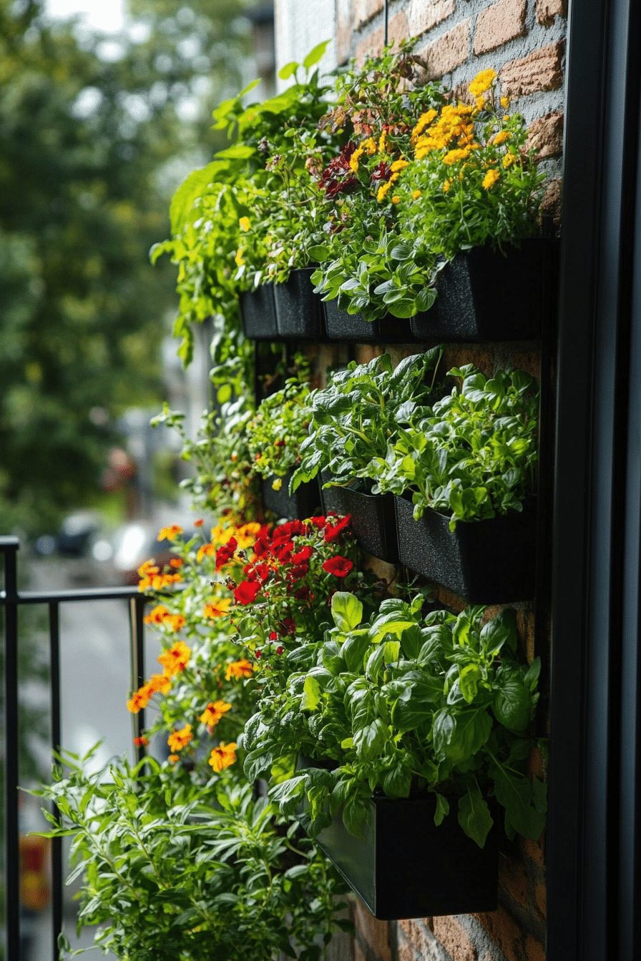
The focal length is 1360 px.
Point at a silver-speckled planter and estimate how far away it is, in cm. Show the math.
Location: (493, 295)
Edge pixels: (412, 332), (556, 262)
Size in pixels = √((556 - 412)² + (332 - 262)²) = 160 px
Physical size ≈ 18.0 cm
Distance = focal length · physical size / size in pixels = 1360 · 18.0 / 160 = 153.0 cm
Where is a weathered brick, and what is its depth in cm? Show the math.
Location: (534, 72)
Edge pixels: (501, 89), (562, 56)
Size in pixels = √((562 - 501)² + (89 - 56)²) = 69 px
Physical size ≈ 8.0 cm
Distance = focal length · physical size / size in pixels = 1360 · 8.0 / 69 = 157.7 cm
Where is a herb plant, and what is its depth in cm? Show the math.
Location: (402, 718)
Edge pixels: (255, 716), (529, 722)
Size in pixels = √((529 - 255)² + (722 - 716)²) = 274 px
Physical size ≈ 32.6 cm
Distance = focal length · physical size / size in pixels = 1360 · 32.6 / 274 = 161.8 cm
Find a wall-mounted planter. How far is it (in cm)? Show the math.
Location: (414, 860)
Edge pixels: (316, 839), (497, 877)
Size in pixels = √((497 - 316)² + (877 - 839)²) = 185 px
Physical size ≈ 22.1 cm
Distance = focal length · physical size / size in pixels = 1360 · 22.1 / 185 = 162.5 cm
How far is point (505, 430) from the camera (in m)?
1.569
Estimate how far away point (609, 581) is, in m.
1.501
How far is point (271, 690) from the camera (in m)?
1.834
